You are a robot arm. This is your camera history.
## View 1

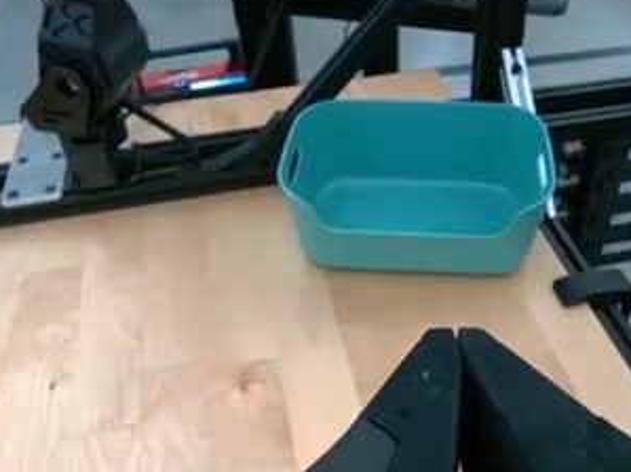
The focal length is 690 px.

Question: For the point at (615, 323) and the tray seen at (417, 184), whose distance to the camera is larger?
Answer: The tray seen at (417, 184).

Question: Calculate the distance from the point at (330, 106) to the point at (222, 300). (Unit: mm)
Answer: 186 mm.

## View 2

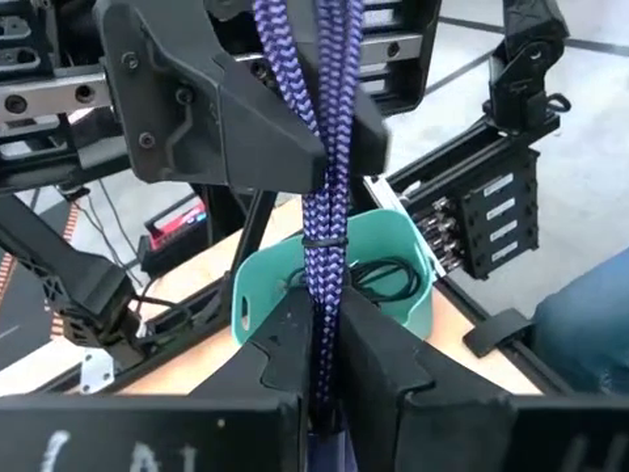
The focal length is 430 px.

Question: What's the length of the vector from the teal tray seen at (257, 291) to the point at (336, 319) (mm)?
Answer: 408 mm.

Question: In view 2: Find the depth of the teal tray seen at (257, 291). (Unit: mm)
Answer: 494 mm.

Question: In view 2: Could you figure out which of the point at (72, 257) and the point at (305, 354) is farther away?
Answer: The point at (72, 257).

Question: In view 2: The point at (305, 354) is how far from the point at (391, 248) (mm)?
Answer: 413 mm.

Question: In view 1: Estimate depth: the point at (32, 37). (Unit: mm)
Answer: 2950 mm.

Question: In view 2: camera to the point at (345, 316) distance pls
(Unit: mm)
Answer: 90 mm.

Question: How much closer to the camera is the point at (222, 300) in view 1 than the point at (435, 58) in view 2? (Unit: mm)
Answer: 2312 mm.

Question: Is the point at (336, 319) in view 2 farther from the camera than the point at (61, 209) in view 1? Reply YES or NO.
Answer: NO.

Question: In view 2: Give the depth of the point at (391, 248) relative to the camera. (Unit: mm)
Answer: 477 mm.

